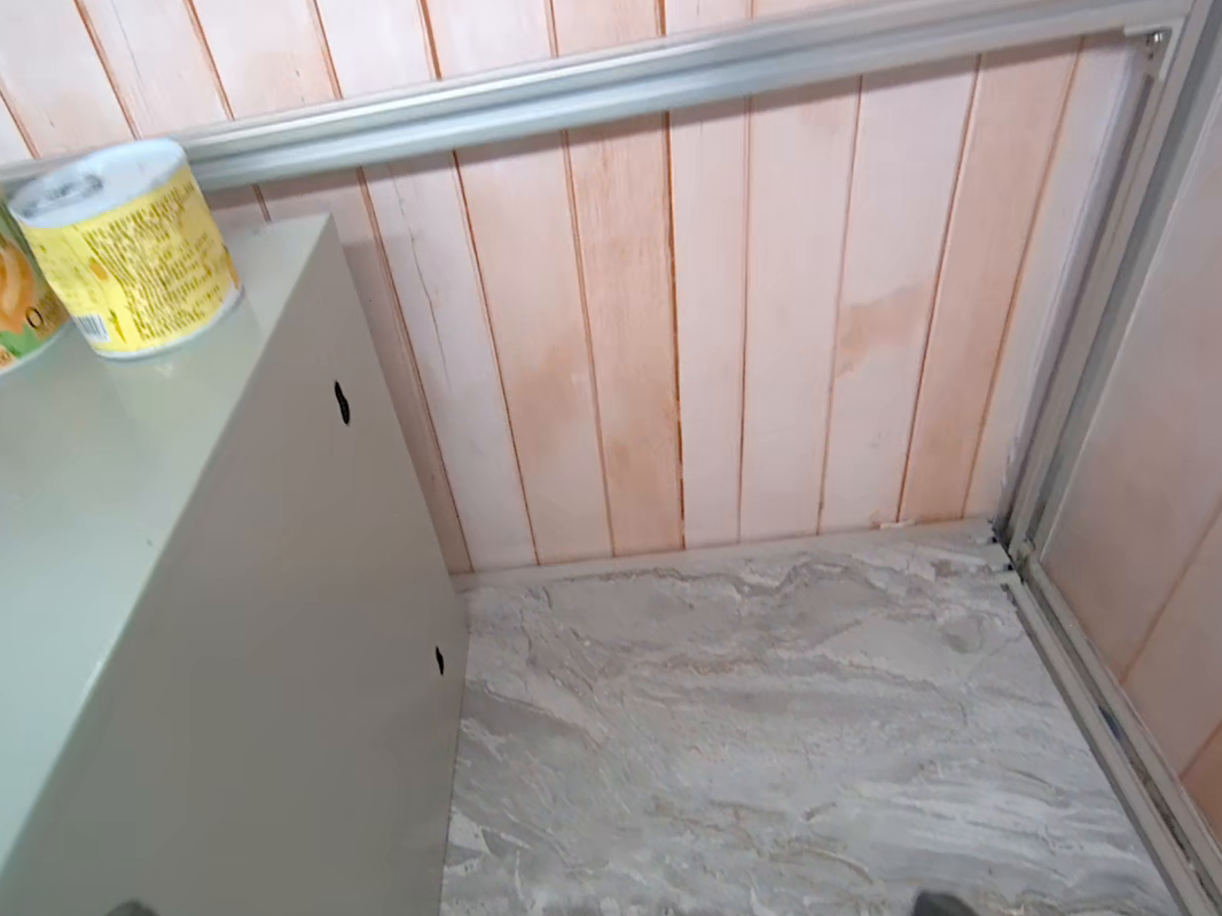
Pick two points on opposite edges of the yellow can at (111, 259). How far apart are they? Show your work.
True size ≈ 7.2 cm
Opposite edges: (53, 287), (209, 213)
Size in pixels = √((209 - 53)² + (287 - 213)²) = 173 px
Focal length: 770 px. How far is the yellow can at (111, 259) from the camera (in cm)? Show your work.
Distance from the camera = focal length · true size / size in pixels = 770 · 7.2 / 173 = 32.0 cm
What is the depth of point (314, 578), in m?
0.357
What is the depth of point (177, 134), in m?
0.488
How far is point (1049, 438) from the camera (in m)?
0.595
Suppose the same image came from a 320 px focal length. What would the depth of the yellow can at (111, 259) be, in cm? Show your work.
Distance from the camera = focal length · true size / size in pixels = 320 · 7.2 / 173 = 13.3 cm
